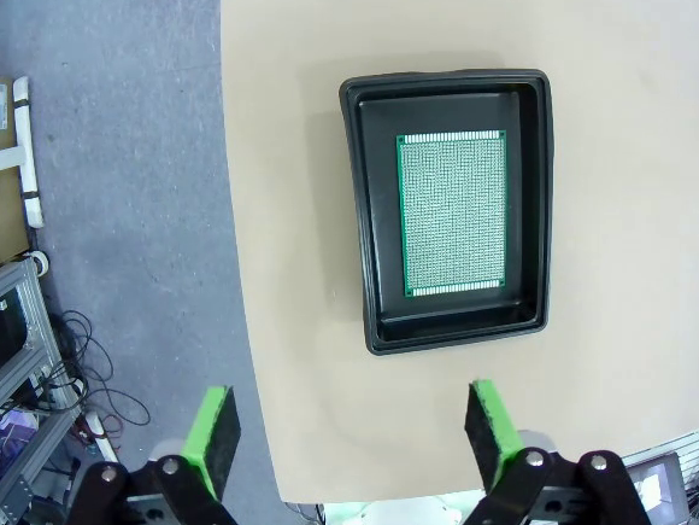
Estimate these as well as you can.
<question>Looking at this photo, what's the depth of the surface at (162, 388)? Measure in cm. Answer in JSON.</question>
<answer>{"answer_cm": 140.1}</answer>
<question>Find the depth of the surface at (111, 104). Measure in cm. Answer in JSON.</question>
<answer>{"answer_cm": 107.2}</answer>
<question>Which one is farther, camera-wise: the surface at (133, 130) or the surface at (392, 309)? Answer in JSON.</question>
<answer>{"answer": "surface at (133, 130)"}</answer>
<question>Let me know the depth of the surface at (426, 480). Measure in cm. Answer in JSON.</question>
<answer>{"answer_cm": 40.1}</answer>
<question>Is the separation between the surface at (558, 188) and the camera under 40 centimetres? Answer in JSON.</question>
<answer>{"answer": true}</answer>
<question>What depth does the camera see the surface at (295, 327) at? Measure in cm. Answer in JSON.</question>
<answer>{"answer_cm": 33.5}</answer>
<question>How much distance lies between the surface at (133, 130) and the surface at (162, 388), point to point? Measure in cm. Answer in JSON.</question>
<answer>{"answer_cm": 87.5}</answer>
